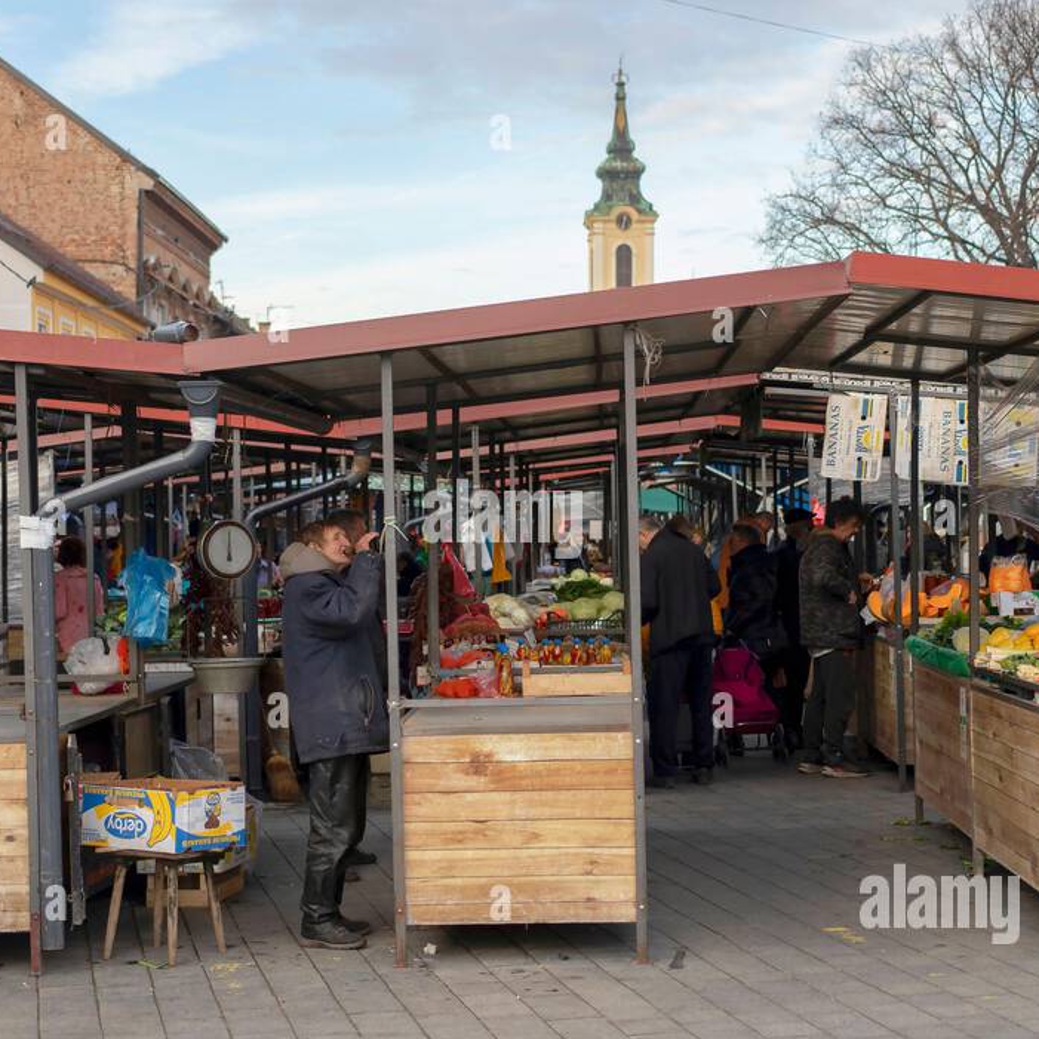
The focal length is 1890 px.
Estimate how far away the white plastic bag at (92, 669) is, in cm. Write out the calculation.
Endpoints: (92, 635), (92, 695)
Actual size ≈ 31.9 cm
Size in pixels = 695 - 635 = 60 px
Depth = focal length · actual size / size in pixels = 1890 · 31.9 / 60 = 1004.9 cm
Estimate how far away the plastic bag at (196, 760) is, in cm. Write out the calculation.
Endpoints: (169, 763), (225, 765)
Actual size ≈ 28.5 cm
Size in pixels = √((225 - 169)² + (765 - 763)²) = 56 px
Depth = focal length · actual size / size in pixels = 1890 · 28.5 / 56 = 961.9 cm
